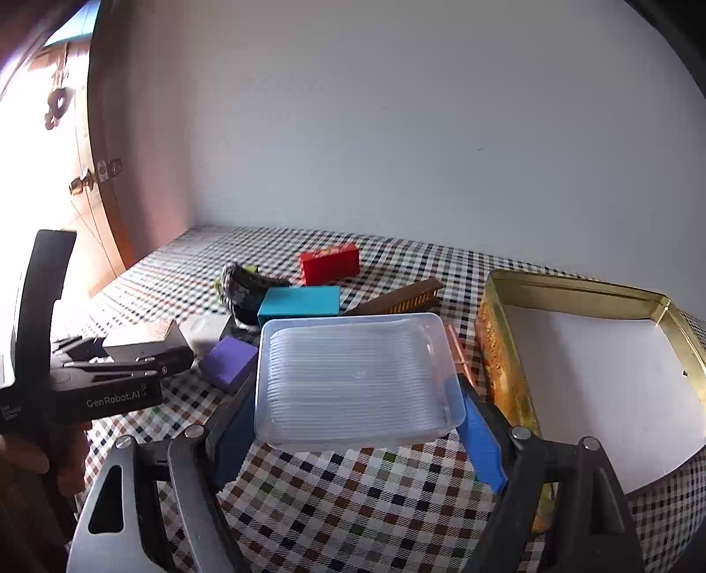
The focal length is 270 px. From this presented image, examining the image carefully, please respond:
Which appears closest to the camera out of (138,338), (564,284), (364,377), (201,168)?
(364,377)

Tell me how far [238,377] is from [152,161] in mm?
638

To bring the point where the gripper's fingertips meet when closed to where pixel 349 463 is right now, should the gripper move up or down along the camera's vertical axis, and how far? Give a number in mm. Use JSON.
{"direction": "down", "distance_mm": 56}

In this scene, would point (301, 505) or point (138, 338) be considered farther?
point (138, 338)

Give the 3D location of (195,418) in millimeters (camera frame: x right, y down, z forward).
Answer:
(-113, 82, 158)

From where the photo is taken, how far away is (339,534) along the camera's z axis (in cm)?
10.2

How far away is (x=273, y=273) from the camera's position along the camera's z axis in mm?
320

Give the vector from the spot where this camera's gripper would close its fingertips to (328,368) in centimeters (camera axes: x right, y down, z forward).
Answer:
(-1.0, -1.3, -3.2)

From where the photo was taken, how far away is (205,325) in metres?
0.21

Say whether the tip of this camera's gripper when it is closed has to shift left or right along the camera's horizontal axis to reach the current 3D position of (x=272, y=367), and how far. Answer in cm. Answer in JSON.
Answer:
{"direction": "left", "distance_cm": 3.1}

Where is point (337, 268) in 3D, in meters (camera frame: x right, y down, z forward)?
(-0.016, -0.037, 0.289)

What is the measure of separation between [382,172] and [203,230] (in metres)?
0.38

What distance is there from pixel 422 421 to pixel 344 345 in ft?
0.13

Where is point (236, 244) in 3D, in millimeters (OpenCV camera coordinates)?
(-187, -96, 404)

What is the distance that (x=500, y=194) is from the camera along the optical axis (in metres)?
0.28

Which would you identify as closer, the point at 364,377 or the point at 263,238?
the point at 364,377

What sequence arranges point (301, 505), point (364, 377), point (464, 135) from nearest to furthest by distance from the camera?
1. point (364, 377)
2. point (301, 505)
3. point (464, 135)

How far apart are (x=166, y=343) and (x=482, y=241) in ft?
1.21

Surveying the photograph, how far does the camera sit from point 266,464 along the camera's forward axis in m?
0.14

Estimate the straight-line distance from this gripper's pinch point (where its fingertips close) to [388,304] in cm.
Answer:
9.8

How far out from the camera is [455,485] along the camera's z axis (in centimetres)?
12.0

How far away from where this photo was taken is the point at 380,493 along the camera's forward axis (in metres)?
0.12

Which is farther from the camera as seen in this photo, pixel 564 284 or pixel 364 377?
pixel 564 284

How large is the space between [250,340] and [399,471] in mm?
159

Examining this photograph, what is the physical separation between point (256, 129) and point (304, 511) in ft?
1.55

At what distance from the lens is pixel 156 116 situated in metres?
0.38

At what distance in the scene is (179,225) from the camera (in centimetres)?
54.0
